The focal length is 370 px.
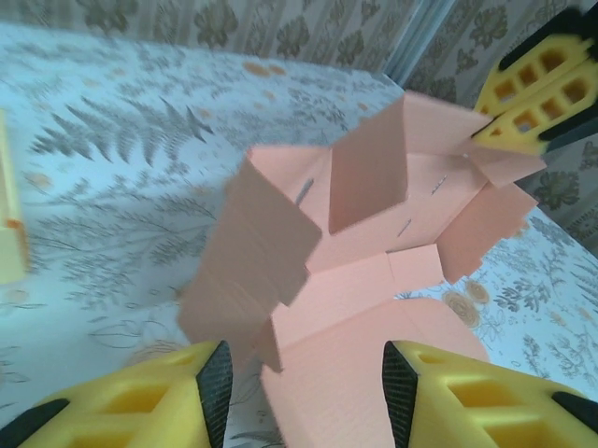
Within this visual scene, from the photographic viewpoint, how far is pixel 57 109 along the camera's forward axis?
0.994ft

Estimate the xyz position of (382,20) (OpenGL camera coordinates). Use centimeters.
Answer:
(15.1, 38.5, -67.9)

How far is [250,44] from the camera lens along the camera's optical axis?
56.8 centimetres

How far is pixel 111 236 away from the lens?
24.2cm

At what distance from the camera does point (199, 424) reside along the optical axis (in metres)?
0.07

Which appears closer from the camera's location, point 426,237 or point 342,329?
point 342,329

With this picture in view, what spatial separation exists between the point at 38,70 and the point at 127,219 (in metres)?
0.19

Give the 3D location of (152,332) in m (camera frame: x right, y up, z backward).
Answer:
(-0.087, -0.063, -0.210)

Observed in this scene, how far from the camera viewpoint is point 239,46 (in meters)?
0.56

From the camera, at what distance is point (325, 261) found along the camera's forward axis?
243mm

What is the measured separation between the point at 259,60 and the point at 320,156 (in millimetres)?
450

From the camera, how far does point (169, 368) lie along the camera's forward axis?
0.07 metres

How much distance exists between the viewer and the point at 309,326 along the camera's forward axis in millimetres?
240

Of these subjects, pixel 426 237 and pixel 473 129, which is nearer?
pixel 473 129

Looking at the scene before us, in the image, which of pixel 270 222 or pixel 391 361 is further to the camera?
pixel 270 222

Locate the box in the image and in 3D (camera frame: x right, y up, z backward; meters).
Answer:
[364, 252], at (0.046, -0.021, -0.268)

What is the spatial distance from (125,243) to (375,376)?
188 mm

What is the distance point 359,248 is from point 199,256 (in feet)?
0.37
